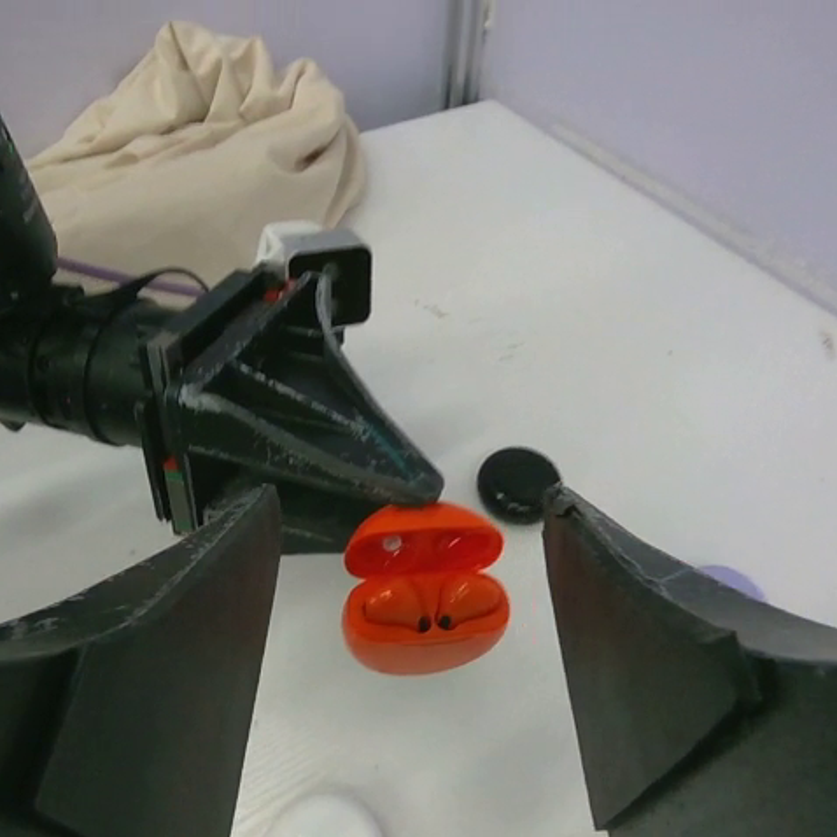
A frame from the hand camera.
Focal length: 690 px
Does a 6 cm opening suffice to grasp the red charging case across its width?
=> yes
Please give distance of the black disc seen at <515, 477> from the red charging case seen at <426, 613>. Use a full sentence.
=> The 3D distance between the black disc seen at <515, 477> and the red charging case seen at <426, 613> comes to 18.9 cm.
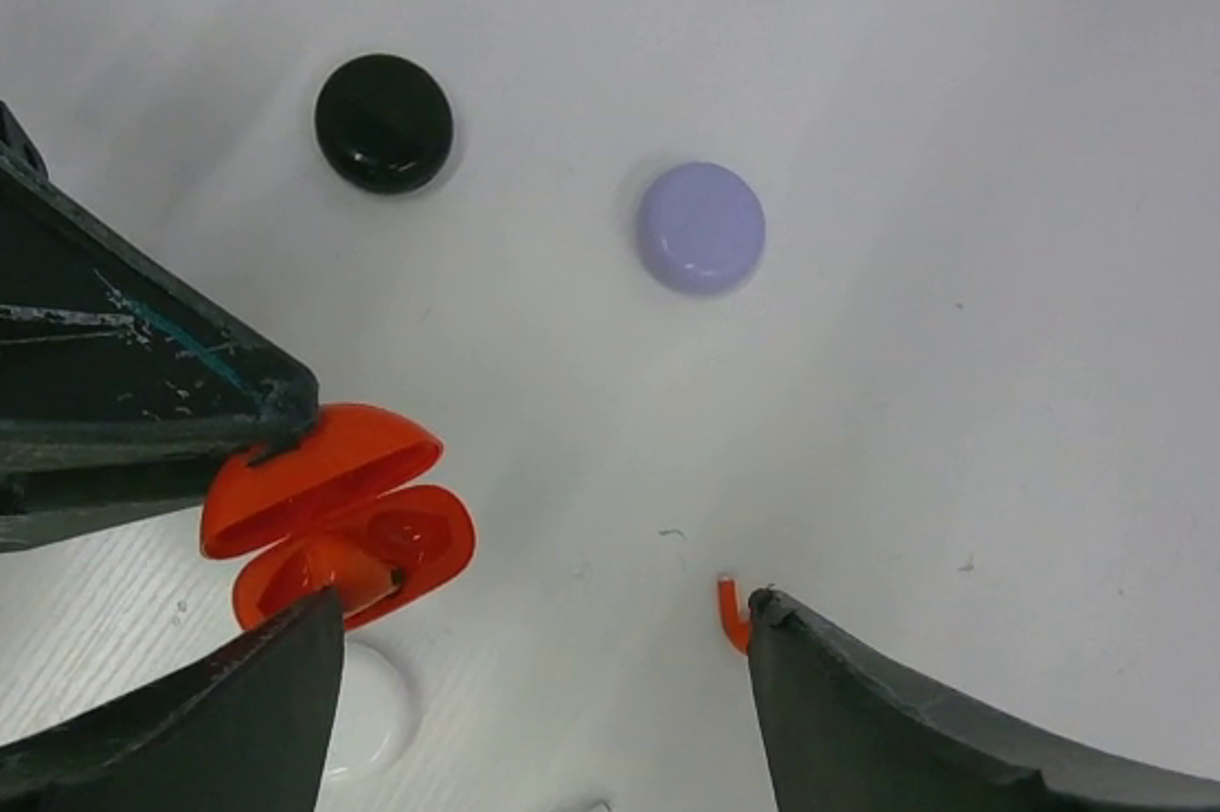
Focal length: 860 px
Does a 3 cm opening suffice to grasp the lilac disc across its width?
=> no
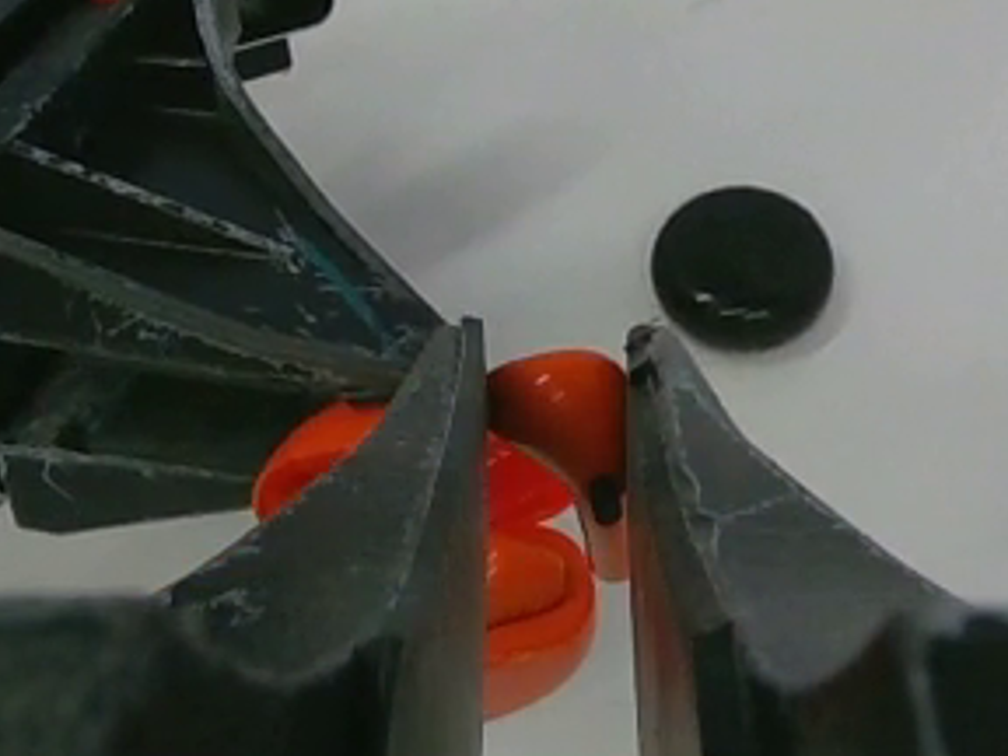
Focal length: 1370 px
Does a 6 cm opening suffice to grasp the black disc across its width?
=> yes
